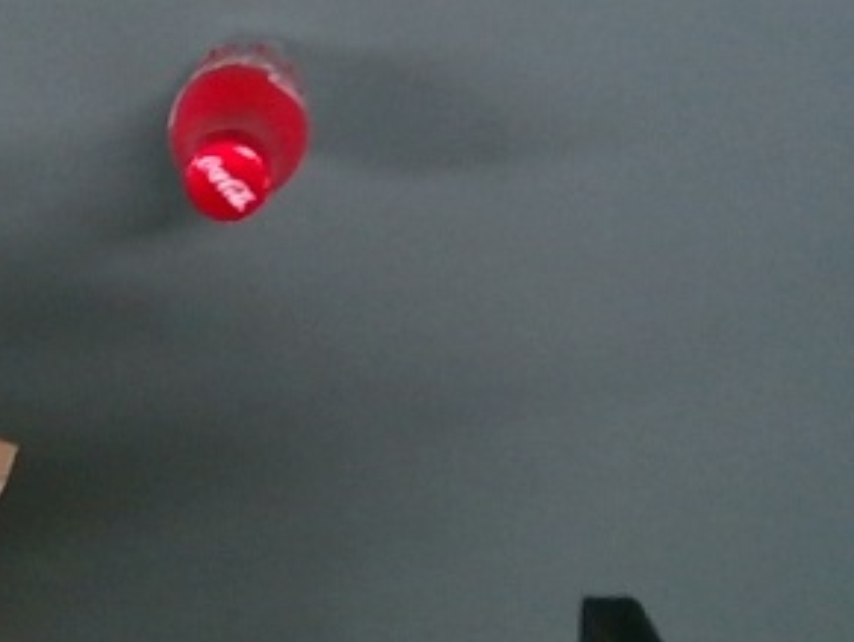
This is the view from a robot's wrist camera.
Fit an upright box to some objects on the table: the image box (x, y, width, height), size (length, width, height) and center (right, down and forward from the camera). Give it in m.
- red bottle: [168, 44, 141, 177]; [0.043, 0.041, 0.181]; [-0.071, -0.086, 0.434] m

